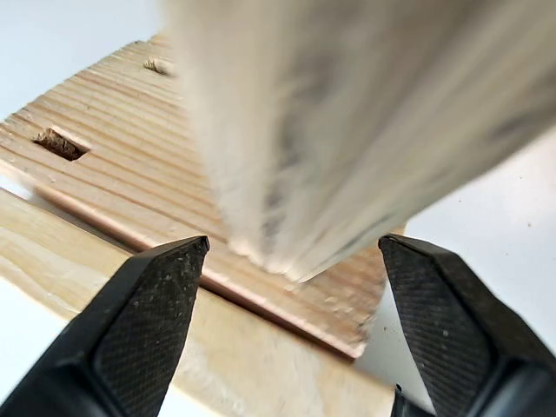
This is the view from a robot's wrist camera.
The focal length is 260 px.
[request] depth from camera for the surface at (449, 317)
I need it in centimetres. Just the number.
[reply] 6.0
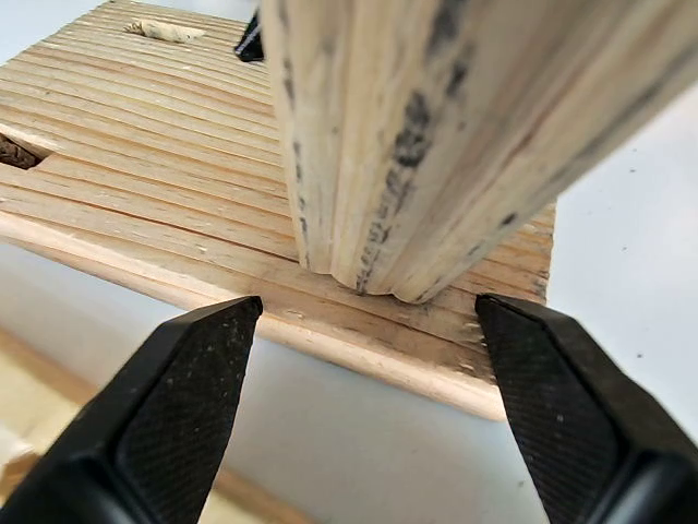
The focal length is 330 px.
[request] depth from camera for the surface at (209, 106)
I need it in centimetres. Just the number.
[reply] 14.5
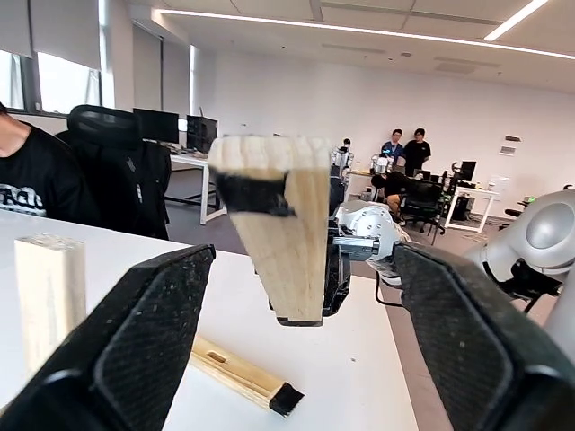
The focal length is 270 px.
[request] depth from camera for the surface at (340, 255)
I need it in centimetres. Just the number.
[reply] 26.6
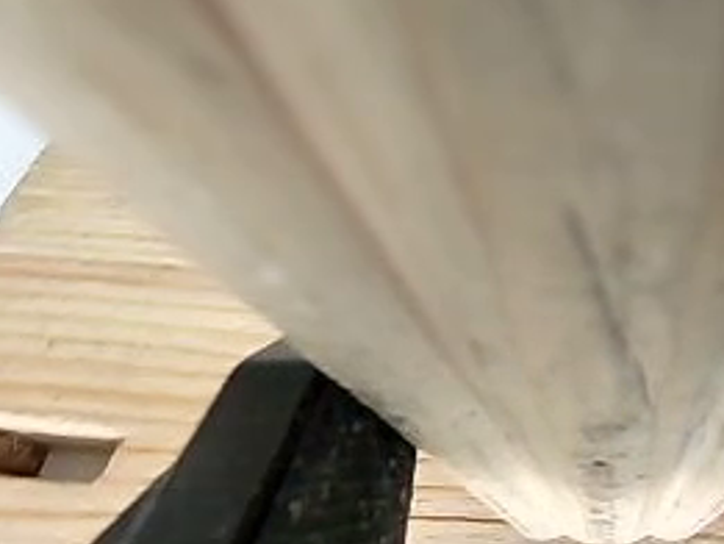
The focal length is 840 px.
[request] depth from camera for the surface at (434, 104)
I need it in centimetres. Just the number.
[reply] 4.7
